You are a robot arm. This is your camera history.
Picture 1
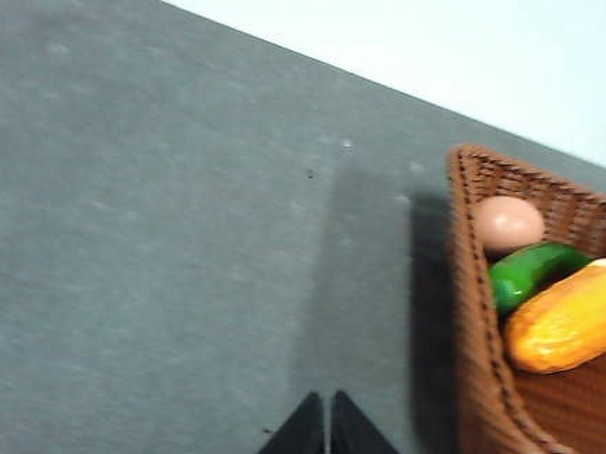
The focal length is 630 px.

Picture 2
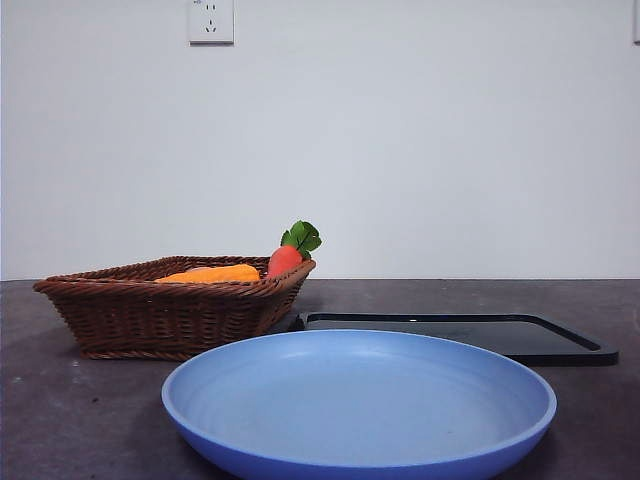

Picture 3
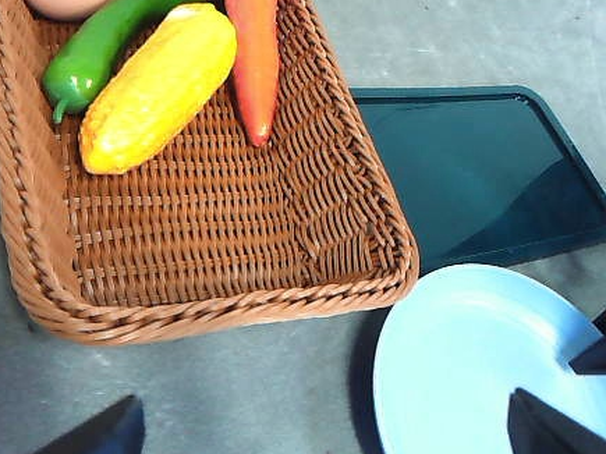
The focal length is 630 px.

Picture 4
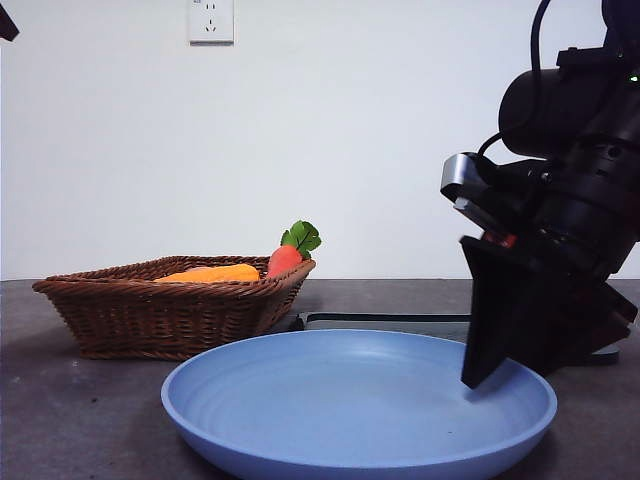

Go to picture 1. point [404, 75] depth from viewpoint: 29.2 inches
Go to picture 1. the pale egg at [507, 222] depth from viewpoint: 16.8 inches
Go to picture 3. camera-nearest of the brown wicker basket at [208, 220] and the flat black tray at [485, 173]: the brown wicker basket
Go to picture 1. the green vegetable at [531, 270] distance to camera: 15.3 inches
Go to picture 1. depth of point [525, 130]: 29.8 inches
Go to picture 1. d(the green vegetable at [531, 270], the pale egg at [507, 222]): 1.9 inches
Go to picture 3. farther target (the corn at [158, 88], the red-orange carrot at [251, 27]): the red-orange carrot
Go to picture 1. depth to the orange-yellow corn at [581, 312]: 13.3 inches
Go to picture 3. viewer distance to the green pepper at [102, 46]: 14.8 inches
